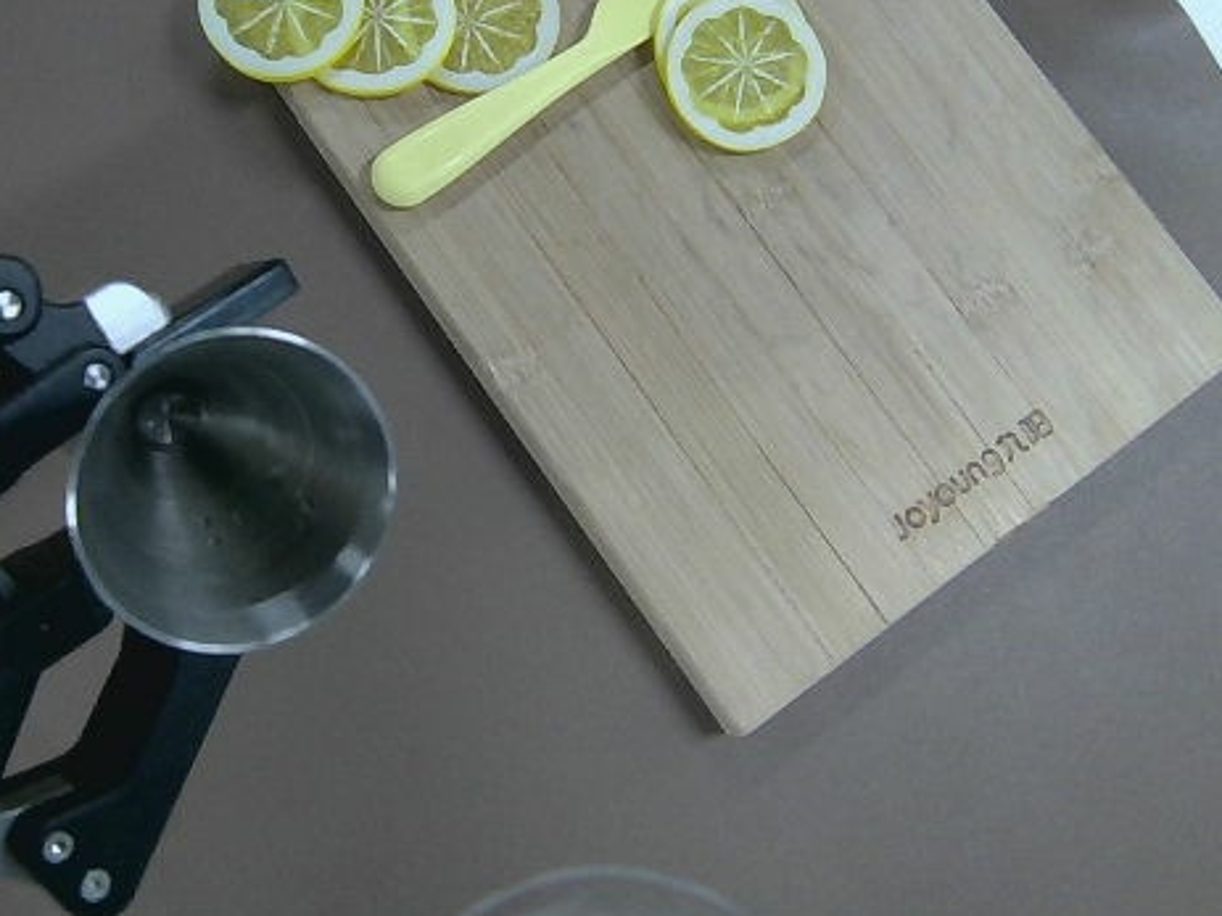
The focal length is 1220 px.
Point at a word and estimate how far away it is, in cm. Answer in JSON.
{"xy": [996, 458], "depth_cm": 42.2}
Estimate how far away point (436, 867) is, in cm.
39.8
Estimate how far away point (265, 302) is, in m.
0.232
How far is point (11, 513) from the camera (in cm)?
40.7
